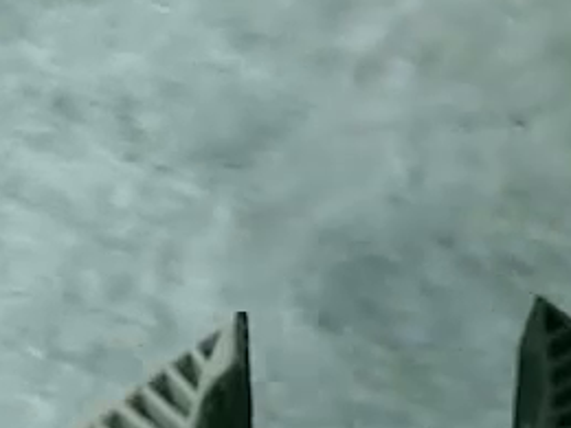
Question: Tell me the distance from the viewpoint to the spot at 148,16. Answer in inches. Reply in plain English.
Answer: From where the picture was taken, the spot at 148,16 is about 6.4 inches away.

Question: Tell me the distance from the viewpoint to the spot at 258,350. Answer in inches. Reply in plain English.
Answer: From where the picture was taken, the spot at 258,350 is about 6.2 inches away.

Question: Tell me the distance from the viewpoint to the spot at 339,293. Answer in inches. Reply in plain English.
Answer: From where the picture was taken, the spot at 339,293 is about 6.2 inches away.

